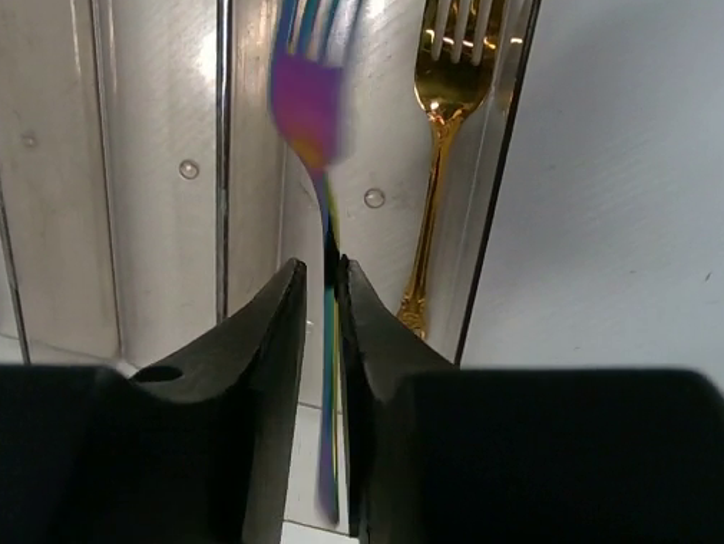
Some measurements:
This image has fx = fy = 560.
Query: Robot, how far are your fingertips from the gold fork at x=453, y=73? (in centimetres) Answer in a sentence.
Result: The gold fork at x=453, y=73 lies roughly 9.0 centimetres from the fingertips.
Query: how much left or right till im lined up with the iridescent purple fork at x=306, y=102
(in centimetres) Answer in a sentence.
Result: The left/right displacement of the iridescent purple fork at x=306, y=102 relative to the tool tip is 0.9 centimetres left.
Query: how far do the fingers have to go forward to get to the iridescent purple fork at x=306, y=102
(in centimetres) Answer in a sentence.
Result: Along the gripper's pointing direction, the iridescent purple fork at x=306, y=102 lies ahead of the fingertips by 8.4 centimetres.
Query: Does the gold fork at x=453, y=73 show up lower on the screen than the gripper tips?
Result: No.
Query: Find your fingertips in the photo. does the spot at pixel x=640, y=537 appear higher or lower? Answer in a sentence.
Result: The spot at pixel x=640, y=537 is lower in the photo.
